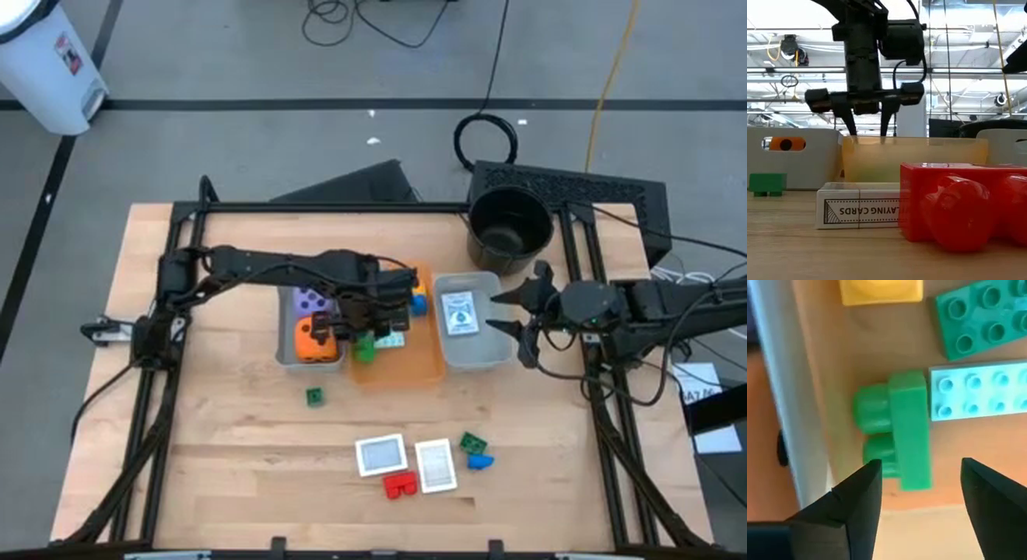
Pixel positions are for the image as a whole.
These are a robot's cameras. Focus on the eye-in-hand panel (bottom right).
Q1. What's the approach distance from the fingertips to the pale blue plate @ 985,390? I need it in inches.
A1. I'd say 1.8 inches.

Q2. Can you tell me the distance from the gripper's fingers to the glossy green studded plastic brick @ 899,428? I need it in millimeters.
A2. That's about 30 millimeters.

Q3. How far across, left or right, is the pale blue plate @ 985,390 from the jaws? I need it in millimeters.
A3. 40 millimeters right.

